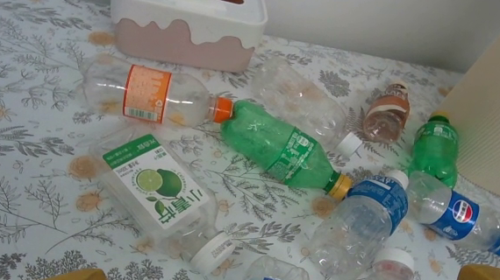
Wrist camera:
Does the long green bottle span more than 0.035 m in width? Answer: yes
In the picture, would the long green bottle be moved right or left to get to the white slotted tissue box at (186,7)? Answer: left
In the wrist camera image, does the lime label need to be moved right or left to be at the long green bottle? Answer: right
